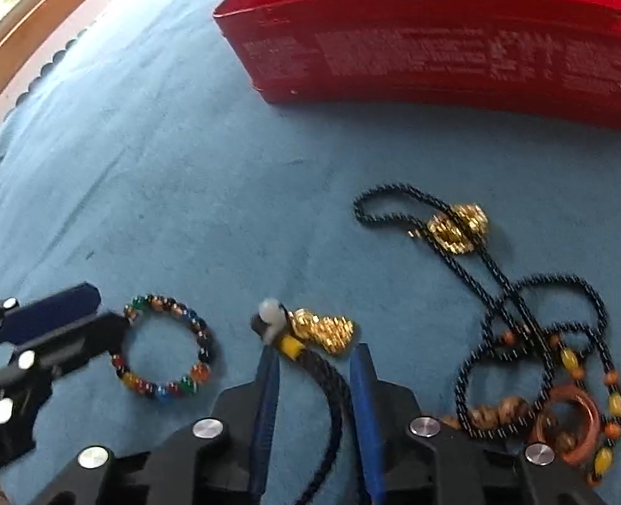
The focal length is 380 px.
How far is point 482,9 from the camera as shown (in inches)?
4.76

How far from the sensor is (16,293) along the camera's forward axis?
25.8 centimetres

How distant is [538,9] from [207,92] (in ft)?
0.736

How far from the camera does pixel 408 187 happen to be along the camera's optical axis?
16.0 cm

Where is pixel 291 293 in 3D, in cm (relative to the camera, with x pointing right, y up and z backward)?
(-0.8, -1.8, -16.6)

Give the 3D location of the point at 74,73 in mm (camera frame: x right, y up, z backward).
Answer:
(-360, 275, -454)

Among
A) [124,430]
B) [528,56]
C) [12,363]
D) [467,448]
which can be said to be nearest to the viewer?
[467,448]

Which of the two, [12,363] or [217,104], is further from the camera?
[217,104]

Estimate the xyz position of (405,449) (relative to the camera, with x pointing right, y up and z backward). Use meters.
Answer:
(0.020, -0.042, -0.072)

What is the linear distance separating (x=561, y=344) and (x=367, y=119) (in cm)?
14.3

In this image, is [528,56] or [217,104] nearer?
[528,56]

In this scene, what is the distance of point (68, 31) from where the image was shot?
3.608 ft

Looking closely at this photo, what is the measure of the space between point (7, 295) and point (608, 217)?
429mm

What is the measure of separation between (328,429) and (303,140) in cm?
14.5

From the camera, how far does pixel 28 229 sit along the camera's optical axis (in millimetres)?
293

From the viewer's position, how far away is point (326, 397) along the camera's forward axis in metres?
0.140

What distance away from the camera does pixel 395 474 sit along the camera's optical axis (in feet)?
0.218

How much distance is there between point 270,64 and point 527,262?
0.165 m

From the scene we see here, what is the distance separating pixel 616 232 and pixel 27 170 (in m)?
0.529

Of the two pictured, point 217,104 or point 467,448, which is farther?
point 217,104

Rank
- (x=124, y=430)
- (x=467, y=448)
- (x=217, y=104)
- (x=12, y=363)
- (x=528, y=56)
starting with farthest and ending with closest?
(x=217, y=104)
(x=124, y=430)
(x=528, y=56)
(x=12, y=363)
(x=467, y=448)

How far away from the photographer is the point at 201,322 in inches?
6.85

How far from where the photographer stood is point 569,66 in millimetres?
124
